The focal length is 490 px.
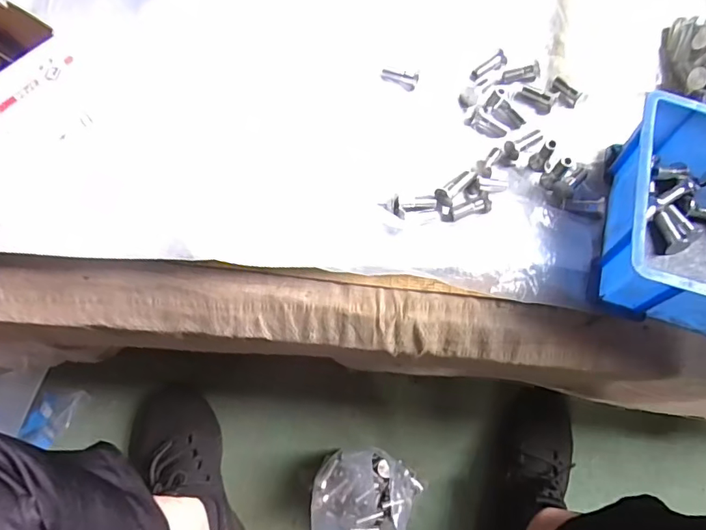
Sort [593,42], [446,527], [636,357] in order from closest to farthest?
[636,357]
[593,42]
[446,527]

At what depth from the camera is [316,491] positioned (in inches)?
22.47

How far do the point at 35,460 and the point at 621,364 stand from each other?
0.45 meters

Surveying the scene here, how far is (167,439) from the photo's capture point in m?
0.61

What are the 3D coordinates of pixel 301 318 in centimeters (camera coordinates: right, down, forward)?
(-4.0, 4.3, 40.1)

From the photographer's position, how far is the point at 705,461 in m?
0.63

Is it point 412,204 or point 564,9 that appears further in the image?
point 564,9

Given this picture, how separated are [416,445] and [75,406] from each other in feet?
1.46

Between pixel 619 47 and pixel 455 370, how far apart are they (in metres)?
0.39

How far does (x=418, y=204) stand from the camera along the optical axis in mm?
403

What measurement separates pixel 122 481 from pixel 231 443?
19.3 centimetres

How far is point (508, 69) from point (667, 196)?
7.43 inches

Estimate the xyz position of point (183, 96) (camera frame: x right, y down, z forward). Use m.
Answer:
(-0.135, -0.136, 0.411)

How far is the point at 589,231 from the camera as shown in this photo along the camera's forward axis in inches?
16.07

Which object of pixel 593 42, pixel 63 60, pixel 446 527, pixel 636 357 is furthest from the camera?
pixel 446 527

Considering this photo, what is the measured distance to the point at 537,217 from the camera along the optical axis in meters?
0.40

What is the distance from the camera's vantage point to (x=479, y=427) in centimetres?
64.0

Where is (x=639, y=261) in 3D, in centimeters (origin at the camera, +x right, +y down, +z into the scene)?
(19.0, -0.2, 31.4)

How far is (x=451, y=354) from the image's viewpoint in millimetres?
411

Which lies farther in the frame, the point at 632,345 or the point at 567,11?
the point at 567,11

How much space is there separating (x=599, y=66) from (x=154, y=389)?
0.65 meters

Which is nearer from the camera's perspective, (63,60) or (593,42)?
(63,60)

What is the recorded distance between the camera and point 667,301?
13.36 inches
